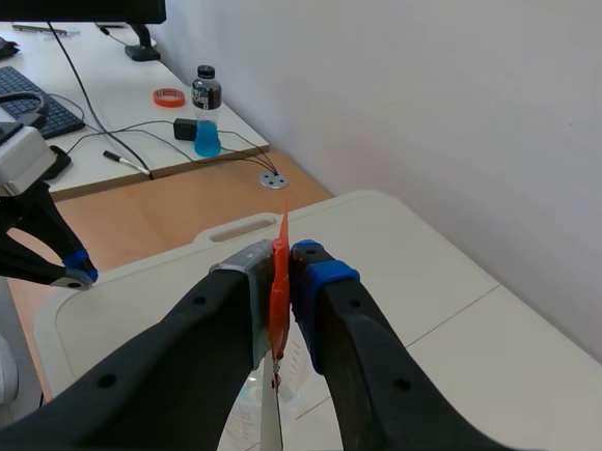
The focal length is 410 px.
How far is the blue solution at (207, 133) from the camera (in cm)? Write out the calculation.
Actual size ≈ 9.3 cm
Opposite edges: (207, 120), (207, 157)
Size in the image = 157 - 120 = 37 px
Distance = focal length × actual size / size in the image = 410 × 9.3 / 37 = 103.1 cm
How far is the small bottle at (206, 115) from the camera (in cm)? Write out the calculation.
Actual size ≈ 22.9 cm
Opposite edges: (206, 65), (206, 157)
Size in the image = 157 - 65 = 92 px
Distance = focal length × actual size / size in the image = 410 × 22.9 / 92 = 102.1 cm
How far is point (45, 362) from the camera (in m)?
0.395
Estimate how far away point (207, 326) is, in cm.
8.3
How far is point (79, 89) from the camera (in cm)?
119.1
